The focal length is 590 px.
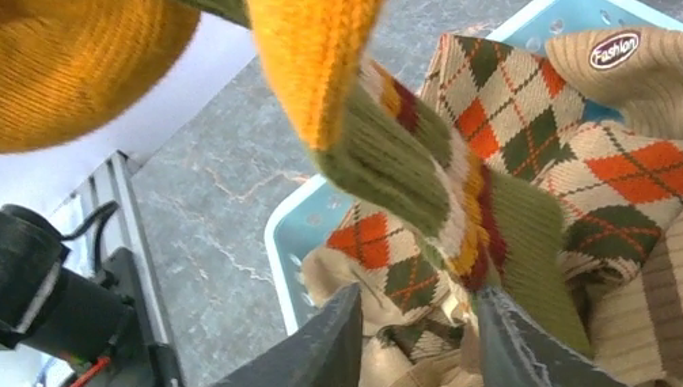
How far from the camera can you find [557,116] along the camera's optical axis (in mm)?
287

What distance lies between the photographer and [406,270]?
30.9cm

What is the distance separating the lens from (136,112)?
0.75 m

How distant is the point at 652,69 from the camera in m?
0.23

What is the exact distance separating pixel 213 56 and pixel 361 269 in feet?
1.67

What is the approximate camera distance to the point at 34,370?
22.39 inches

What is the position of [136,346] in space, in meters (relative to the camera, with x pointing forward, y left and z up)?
(0.467, 0.154, -0.118)

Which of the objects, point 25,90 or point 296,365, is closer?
point 296,365

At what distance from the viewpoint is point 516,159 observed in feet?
0.97

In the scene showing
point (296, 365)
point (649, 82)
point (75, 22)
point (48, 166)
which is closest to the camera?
point (296, 365)

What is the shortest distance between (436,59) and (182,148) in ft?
1.40

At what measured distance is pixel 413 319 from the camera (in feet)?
0.92

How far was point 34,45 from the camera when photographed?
0.13m

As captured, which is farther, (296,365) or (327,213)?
(327,213)

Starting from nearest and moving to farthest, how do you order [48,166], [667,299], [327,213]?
[667,299] → [327,213] → [48,166]

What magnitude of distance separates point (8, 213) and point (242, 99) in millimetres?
263

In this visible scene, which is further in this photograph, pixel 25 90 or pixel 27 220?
pixel 27 220

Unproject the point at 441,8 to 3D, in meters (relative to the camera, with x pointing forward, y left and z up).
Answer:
(0.506, -0.088, 0.158)

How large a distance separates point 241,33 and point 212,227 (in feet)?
1.03

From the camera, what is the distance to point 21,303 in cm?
42.2

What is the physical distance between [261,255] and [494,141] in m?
0.22

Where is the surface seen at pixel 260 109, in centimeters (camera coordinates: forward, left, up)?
(60.3, 7.7, 8.2)

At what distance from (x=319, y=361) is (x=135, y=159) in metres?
0.72
